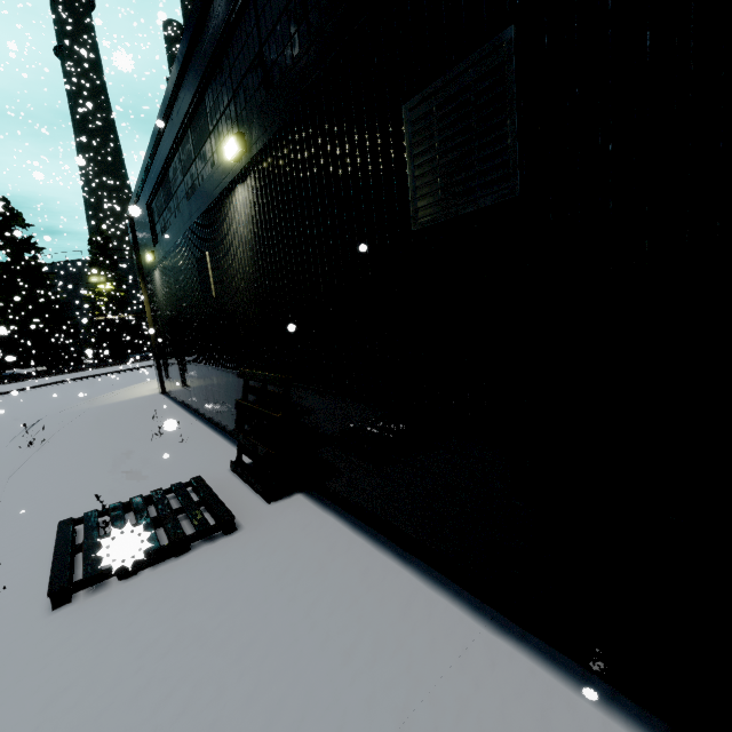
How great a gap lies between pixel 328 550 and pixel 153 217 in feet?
43.5

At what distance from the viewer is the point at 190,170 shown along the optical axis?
28.1ft

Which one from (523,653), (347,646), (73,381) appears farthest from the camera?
(73,381)

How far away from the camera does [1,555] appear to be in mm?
4969

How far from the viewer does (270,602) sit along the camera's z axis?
3621 mm

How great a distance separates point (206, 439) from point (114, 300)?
45040mm

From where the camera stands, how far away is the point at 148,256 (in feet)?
43.3

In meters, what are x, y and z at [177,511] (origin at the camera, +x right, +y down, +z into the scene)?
(-2.75, 2.13, 5.34)

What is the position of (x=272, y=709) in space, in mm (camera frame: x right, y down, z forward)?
(-666, 2456, 2615)

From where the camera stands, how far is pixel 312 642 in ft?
10.3

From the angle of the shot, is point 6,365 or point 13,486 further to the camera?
point 6,365

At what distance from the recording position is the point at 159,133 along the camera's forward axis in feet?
30.7

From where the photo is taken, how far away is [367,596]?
3.57 meters

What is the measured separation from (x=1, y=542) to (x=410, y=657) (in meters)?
6.10

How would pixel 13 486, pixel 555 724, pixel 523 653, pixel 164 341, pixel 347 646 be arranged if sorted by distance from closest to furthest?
pixel 555 724 < pixel 523 653 < pixel 347 646 < pixel 13 486 < pixel 164 341

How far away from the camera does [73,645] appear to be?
335 cm

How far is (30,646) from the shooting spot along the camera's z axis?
3.39m

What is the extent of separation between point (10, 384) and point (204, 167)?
105 ft

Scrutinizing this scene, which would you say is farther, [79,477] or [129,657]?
[79,477]

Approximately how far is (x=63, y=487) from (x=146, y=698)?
5.97 metres

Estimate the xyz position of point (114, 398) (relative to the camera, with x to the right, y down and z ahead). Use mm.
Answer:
(-11436, 1485, 16672)

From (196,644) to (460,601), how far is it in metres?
2.39

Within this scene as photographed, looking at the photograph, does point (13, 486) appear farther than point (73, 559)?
Yes
